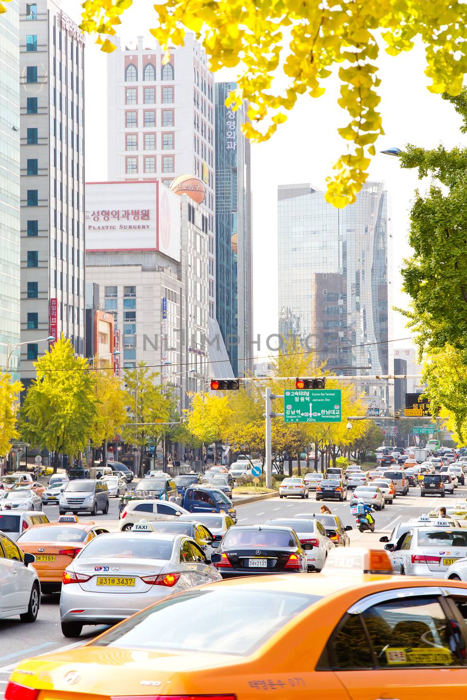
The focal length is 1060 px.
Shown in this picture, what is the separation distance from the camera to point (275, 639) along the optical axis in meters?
5.19

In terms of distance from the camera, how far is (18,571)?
1586 centimetres

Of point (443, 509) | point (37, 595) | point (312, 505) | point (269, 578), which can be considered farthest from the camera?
point (312, 505)

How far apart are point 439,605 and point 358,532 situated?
3500cm

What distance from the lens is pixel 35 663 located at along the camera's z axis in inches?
213

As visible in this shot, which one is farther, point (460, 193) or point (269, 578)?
point (460, 193)

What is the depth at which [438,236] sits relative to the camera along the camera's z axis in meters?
22.8

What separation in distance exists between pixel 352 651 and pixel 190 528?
15.3 meters

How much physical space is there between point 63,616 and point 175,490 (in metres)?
38.5

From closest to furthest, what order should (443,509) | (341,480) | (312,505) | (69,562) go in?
(69,562) < (443,509) < (312,505) < (341,480)

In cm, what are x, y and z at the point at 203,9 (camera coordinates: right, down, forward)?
(-15, -167, 516)

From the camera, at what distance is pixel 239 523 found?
3703 cm

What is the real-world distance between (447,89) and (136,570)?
9.09 meters

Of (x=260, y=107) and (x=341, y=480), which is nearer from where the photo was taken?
(x=260, y=107)

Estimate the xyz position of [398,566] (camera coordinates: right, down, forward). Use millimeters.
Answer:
(3364, 4423, 21618)

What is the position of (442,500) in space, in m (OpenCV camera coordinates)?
(13.30, 9.53, 67.21)

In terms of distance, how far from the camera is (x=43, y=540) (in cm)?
2066

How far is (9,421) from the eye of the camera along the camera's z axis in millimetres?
69367

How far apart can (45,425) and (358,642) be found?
250ft

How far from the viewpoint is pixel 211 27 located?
5.37 meters

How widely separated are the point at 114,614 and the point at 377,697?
8.67 metres

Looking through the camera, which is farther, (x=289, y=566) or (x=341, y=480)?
(x=341, y=480)

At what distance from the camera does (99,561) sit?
45.6 feet
